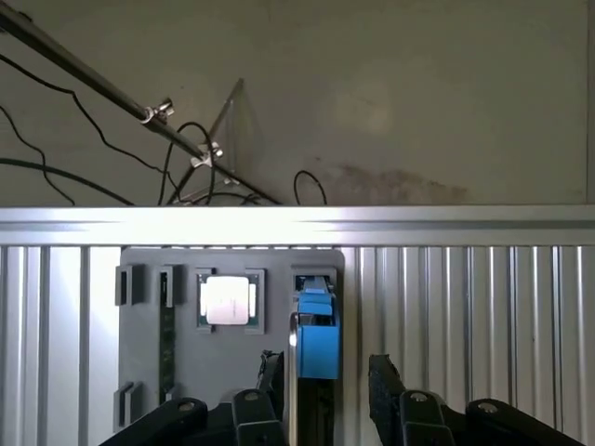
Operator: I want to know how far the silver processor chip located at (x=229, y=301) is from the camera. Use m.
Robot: Approximately 0.318 m.
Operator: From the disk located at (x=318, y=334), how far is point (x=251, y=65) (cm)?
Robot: Approximately 118.7 cm.
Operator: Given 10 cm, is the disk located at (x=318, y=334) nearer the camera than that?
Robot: No.
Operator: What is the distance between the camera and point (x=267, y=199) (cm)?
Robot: Approximately 113.1 cm.
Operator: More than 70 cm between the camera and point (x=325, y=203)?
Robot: Yes.
